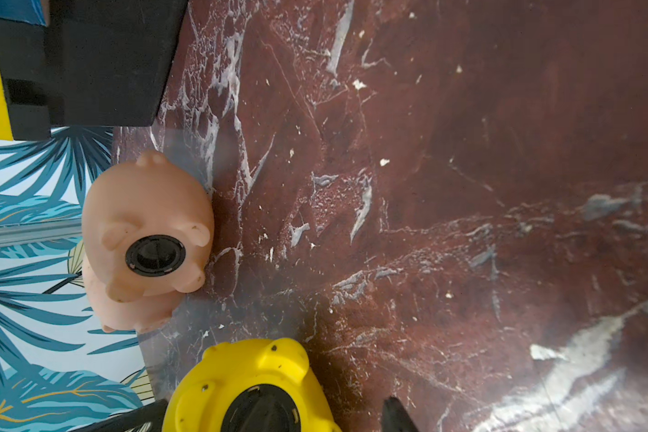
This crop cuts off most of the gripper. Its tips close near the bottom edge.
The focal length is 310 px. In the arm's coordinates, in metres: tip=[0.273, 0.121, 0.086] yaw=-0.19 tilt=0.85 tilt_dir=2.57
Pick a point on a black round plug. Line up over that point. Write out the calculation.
Black round plug: pixel (291, 418)
Where the gripper would land: (447, 330)
Offset right in the image ≈ -0.064 m
Offset up in the image ≈ -0.056 m
Image right, in the arm's axes = (cos(yaw), sin(yaw)) = (cos(-0.19), sin(-0.19)) = (0.982, -0.189)
Image up, in the arm's axes = (-sin(yaw), cos(yaw)) = (0.189, 0.982)
Move = offset right × image right + offset up × image up = -0.064 × (0.982, -0.189) + (-0.056) × (0.189, 0.982) = (-0.073, -0.043) m
Target = tip + move = (0.273, 0.121) + (-0.073, -0.043) = (0.200, 0.078) m
Length of the move = √((-0.073)² + (-0.043)²) = 0.085 m
Lined up to begin with (within 0.02 m)? 0.085 ≥ 0.02, so no
